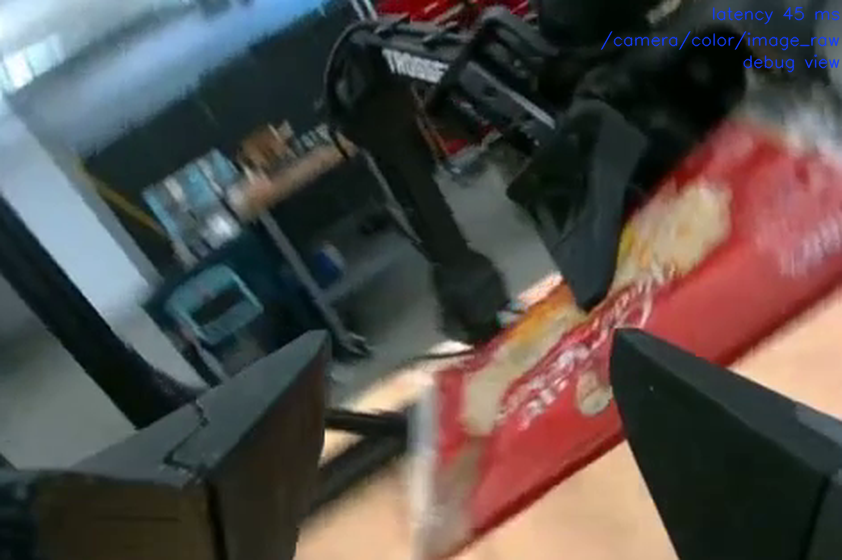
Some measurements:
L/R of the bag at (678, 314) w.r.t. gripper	Right.
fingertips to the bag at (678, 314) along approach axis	4.2 cm.
